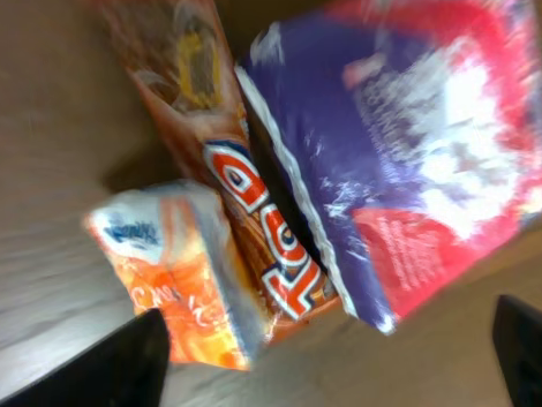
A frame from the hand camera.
Q1. Robot, how far forward along the tool axis is the small orange packet seen at (158, 228) from your fingertips?
(a) 0.039 m
(b) 0.078 m
(c) 0.055 m
A1. (c)

Q2. what's the side-to-side gap from the fingers to the small orange packet seen at (158, 228)
(a) left by 0.063 m
(b) right by 0.063 m
A2. (a)

